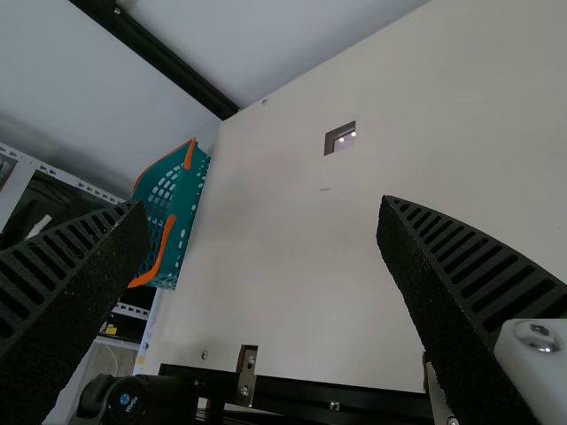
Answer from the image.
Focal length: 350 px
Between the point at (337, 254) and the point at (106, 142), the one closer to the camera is the point at (337, 254).
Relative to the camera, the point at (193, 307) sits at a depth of 67.1 cm.
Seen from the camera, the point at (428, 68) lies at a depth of 52.5 cm.
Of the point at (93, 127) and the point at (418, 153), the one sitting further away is the point at (93, 127).
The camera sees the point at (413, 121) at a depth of 50.1 cm.
